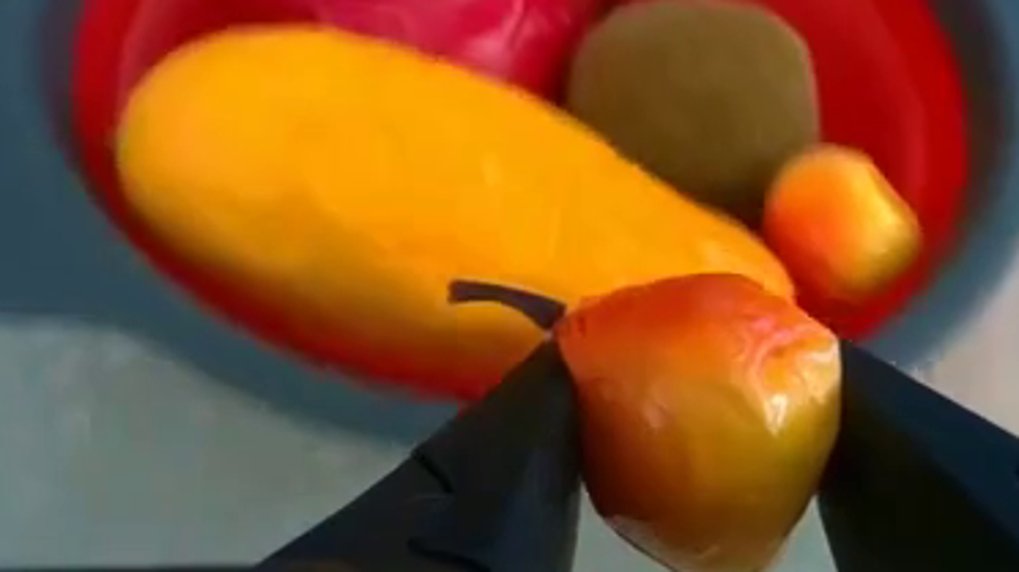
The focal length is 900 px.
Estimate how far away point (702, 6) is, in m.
0.184
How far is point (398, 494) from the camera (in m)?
0.068
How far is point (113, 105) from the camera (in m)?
0.163
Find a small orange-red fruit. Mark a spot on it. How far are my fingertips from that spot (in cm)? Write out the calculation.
Where the fingertips would meet: at (713, 388), depth ≈ 10.9 cm
Small orange-red fruit: at (699, 428), depth ≈ 8.5 cm
Forward = object depth - fingertip depth = 8.5 - 10.9 = -2.4 cm
Right of the fingertips ≈ -0.4 cm
Down from the fingertips ≈ 0.0 cm
Distance = √(forward² + right² + down²) = √((-2.4)² + (-0.4)² + 0.0²) = 2.4 cm
